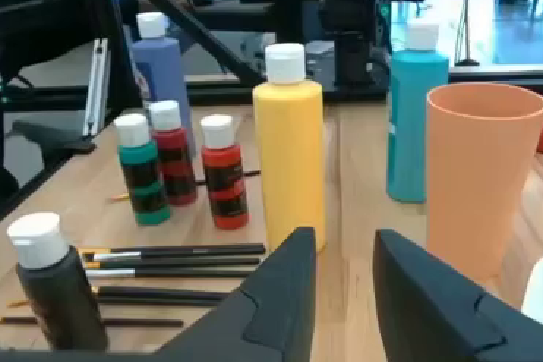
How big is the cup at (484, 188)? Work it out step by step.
Physical size ~ 14.4 cm
Endpoints: (483, 279), (486, 84)
Size in pixels = sqrt((486 - 483)**2 + (279 - 84)**2) = 195 px
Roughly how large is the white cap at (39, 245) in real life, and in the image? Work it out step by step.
Physical size ~ 3.1 cm
Endpoints: (29, 214), (47, 267)
Size in pixels = sqrt((47 - 29)**2 + (267 - 214)**2) = 56 px
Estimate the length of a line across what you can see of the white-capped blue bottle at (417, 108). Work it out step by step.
Physical size ~ 16.2 cm
Endpoints: (413, 202), (422, 20)
Size in pixels = sqrt((422 - 413)**2 + (202 - 20)**2) = 182 px
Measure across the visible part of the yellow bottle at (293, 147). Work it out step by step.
Physical size ~ 4.6 cm
Endpoints: (259, 148), (322, 147)
Size in pixels = sqrt((322 - 259)**2 + (148 - 147)**2) = 63 px
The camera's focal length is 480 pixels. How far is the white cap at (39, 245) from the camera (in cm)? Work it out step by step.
Depth = focal length * physical size / size in pixels = 480 * 3.1 / 56 = 26.6 cm
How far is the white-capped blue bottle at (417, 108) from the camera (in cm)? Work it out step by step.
Depth = focal length * physical size / size in pixels = 480 * 16.2 / 182 = 42.7 cm
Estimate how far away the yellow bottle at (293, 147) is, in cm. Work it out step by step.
Depth = focal length * physical size / size in pixels = 480 * 4.6 / 63 = 35.0 cm
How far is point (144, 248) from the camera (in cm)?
40.5
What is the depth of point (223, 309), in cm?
6.9
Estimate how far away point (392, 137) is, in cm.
43.3
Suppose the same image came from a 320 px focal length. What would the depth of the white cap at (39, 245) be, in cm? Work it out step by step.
Depth = focal length * physical size / size in pixels = 320 * 3.1 / 56 = 17.7 cm
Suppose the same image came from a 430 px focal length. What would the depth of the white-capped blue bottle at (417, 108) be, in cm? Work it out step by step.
Depth = focal length * physical size / size in pixels = 430 * 16.2 / 182 = 38.3 cm
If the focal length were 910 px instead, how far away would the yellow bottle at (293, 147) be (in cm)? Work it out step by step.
Depth = focal length * physical size / size in pixels = 910 * 4.6 / 63 = 66.4 cm
